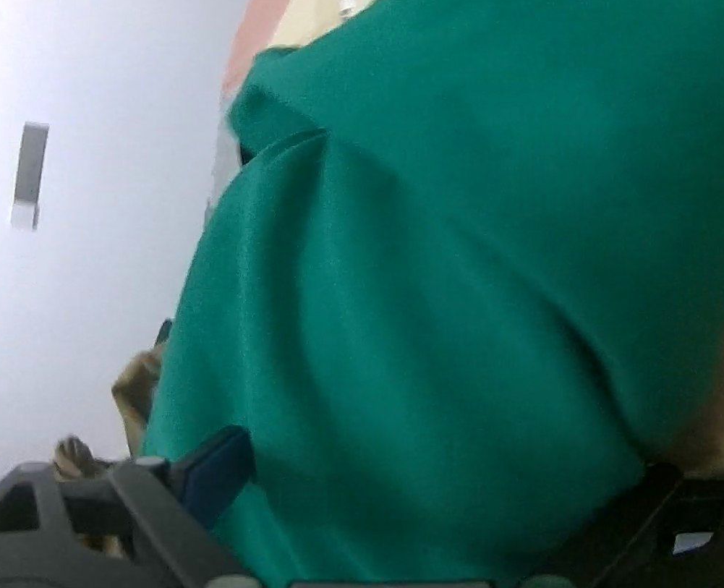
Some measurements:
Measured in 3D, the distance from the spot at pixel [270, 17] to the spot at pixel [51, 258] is 4.7 feet.
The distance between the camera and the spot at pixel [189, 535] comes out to 0.2 feet.
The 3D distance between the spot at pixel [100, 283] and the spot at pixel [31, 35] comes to 2.9 feet.
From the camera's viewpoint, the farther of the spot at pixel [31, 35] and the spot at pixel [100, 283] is the spot at pixel [100, 283].
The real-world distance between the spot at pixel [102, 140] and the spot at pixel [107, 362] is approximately 2.6 feet.
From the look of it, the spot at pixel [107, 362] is 5.9 feet from the camera.
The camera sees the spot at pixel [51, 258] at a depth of 5.3 feet.
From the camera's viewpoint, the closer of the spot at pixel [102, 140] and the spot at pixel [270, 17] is the spot at pixel [270, 17].
